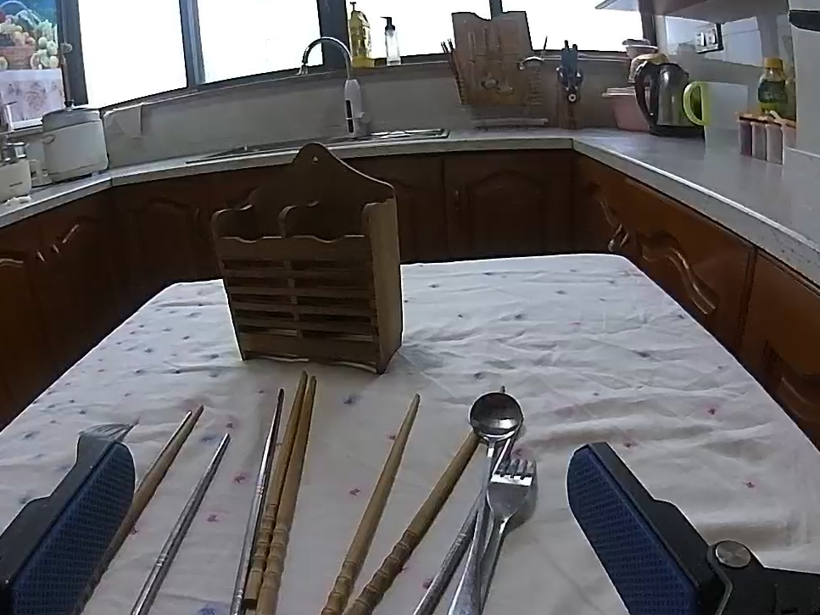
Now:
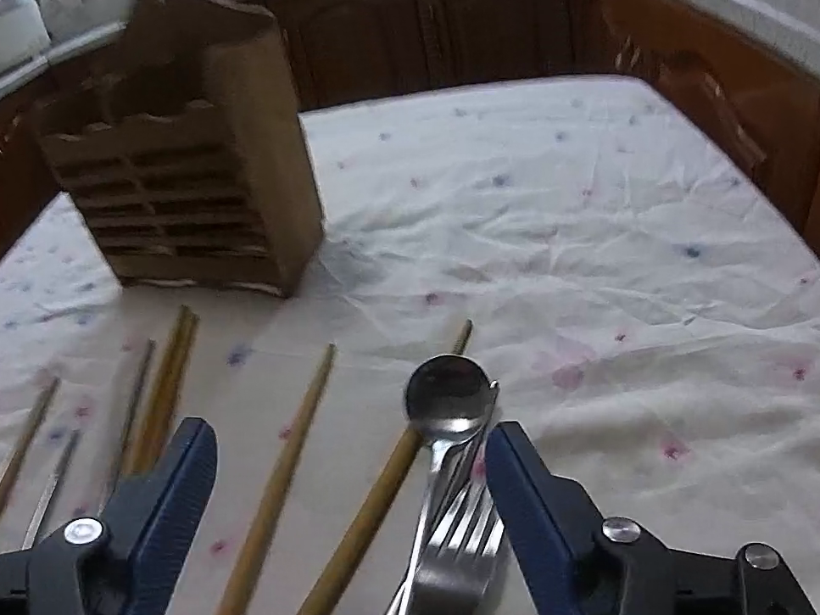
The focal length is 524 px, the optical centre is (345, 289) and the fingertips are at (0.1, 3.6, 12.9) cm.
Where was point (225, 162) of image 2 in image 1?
[362, 275]
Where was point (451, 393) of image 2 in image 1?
[498, 407]
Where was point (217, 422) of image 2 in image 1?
[339, 432]
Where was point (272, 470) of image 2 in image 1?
[388, 454]
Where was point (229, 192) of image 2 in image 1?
[360, 294]
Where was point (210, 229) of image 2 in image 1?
[337, 319]
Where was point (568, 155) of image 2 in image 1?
[565, 302]
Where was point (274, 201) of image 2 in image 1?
[383, 308]
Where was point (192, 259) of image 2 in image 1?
[313, 341]
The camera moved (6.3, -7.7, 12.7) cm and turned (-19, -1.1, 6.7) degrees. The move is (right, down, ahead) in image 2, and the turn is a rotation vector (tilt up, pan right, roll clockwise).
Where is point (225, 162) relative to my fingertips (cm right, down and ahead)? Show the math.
Same point in image 1: (362, 275)
Lens distortion: small
With the camera's turn undone = (362, 275) rotated by (19, 1.1, -6.7) degrees = (361, 90)
Parallax in x = 361 - 225 = 136 px
Pixels from centre = 361 - 345 = 16 px
Depth = (focal length · move right - pixels from centre · move ahead) / parallax = (524 · 6.3 - 16 · 12.7) / 136 = (3301.2 - 203.2) / 136 = 3098 / 136 = 22.8 cm
Right of the camera ≈ -5.4 cm
Down from the camera ≈ -5.8 cm
From the fingertips = (right, down, depth) - fingertips = (-5.4, -5.8, 22.8) - (0.1, 3.6, 12.9) = (-5.5, -9.4, 9.9) cm
Between the fingers? no
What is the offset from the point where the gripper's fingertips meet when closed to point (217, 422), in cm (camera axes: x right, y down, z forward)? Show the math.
Same point in image 1: (339, 432)
Lens distortion: small
With the camera's turn undone = (339, 432) rotated by (19, 1.1, -6.7) degrees = (355, 254)
Parallax in y = 254 - 422 = -168 px
Pixels from centre = 254 - 289 = -35 px
Depth = (focal length · move down - pixels from centre · move ahead) / parallax = (524 · (-7.7) - (-35) · 12.7) / (-168) = (-4034.8 - (-444.5)) / (-168) = -3590.3 / (-168) = 21.4 cm
Right of the camera ≈ -5.5 cm
Down from the camera ≈ 5.6 cm
From the fingertips = (right, down, depth) - fingertips = (-5.5, 5.6, 21.4) - (0.1, 3.6, 12.9) = (-5.6, 2.0, 8.5) cm
Between the fingers? no
